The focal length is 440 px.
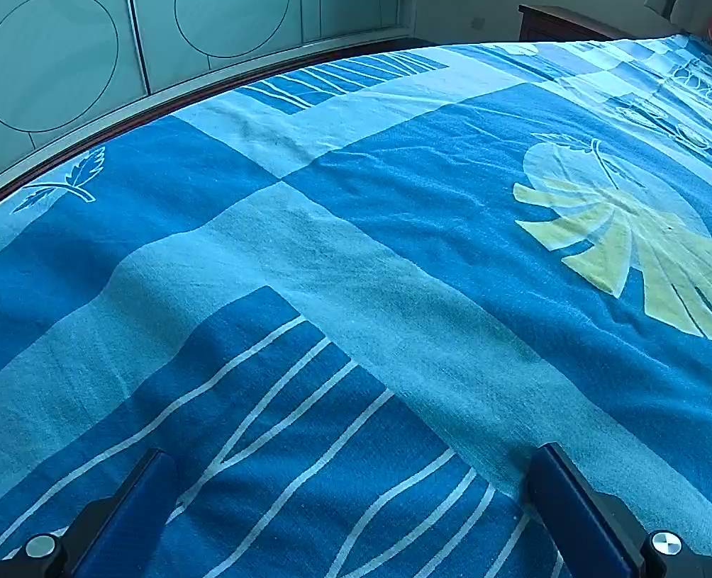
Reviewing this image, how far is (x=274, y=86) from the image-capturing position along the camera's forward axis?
0.805ft

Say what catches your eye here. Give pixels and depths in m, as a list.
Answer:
- bed (349,256): 0.145 m

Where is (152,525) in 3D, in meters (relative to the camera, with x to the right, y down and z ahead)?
(-0.047, 0.053, 0.081)

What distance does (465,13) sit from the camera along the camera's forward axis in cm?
174.4

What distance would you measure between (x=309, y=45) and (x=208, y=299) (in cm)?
192.6

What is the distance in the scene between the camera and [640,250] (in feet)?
0.518

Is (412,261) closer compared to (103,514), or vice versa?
(103,514)

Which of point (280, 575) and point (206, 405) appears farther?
point (206, 405)

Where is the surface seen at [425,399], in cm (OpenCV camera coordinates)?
(1.8, 2.9, 11.0)

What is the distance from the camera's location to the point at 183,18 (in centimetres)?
125.9

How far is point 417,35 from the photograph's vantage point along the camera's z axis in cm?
201.5

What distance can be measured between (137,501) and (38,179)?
185 mm

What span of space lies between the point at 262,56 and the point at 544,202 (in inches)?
69.46

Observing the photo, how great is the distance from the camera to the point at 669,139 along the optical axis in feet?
0.874

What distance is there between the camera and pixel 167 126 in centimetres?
20.6

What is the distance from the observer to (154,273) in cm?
13.6

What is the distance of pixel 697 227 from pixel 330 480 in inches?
8.75

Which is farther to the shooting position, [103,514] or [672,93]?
[672,93]
